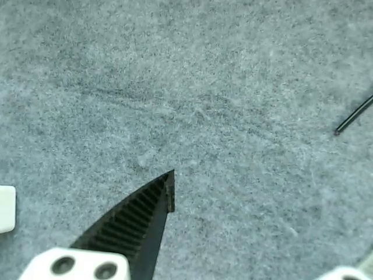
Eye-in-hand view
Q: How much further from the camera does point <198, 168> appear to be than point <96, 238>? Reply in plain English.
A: Around 8.3 centimeters, I think.
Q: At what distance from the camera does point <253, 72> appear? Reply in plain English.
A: I'd estimate 17.2 centimeters.
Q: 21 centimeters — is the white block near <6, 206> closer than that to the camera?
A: yes
